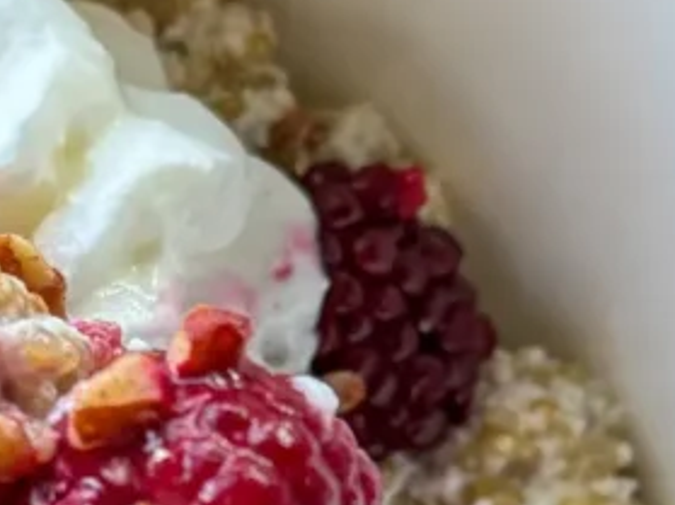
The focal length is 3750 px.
From where the picture was taken, the dark blackberry near column 395, row 308 is about two hundred sixty-two millimetres away.
In the comparison between the spot at column 475, row 73 and the spot at column 260, row 416, the closer to the camera is the spot at column 260, row 416.
The distance between the lens and the spot at column 439, row 496 is two hundred sixty-eight millimetres.
distance from the whipped cream dollop near column 22, row 158 to the dark blackberry near column 395, row 308 is roughly twenty-nine millimetres
Going straight from the spot at column 475, row 73 to the spot at column 260, row 416 covers sixty-one millimetres.
The depth of the whipped cream dollop is two hundred fifty-four millimetres.
